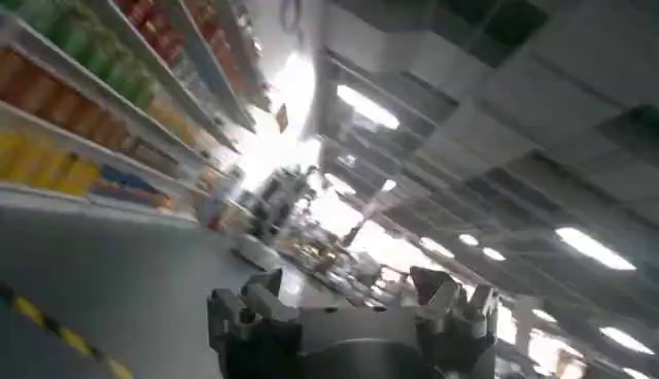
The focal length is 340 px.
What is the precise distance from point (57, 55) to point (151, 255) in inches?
53.97

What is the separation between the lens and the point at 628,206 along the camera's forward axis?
15.752 feet

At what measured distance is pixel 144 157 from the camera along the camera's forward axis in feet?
8.647

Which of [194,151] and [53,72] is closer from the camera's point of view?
[53,72]

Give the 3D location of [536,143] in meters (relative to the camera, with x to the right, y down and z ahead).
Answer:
(2.504, -0.645, 4.167)

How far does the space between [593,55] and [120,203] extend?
405.2cm

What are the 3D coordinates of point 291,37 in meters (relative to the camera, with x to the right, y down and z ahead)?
(-0.531, -2.015, 4.324)

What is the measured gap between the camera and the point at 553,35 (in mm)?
2925

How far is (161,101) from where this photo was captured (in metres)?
2.403

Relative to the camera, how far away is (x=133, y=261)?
2.022 meters

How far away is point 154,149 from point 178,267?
3.185ft

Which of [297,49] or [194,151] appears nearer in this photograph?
[194,151]

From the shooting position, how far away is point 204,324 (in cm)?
185.3

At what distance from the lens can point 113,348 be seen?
3.716 ft

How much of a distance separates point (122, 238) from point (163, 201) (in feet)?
3.551

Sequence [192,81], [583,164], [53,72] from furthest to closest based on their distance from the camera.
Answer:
[583,164] → [192,81] → [53,72]

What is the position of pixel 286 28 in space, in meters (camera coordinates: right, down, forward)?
(-0.552, -1.974, 3.999)

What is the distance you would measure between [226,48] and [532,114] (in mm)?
3307

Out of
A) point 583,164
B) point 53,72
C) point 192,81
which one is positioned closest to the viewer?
point 53,72

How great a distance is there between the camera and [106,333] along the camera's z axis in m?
1.188

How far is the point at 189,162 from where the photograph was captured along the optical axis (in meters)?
3.605

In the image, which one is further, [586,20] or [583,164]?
[583,164]

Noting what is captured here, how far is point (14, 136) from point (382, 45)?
3976 mm
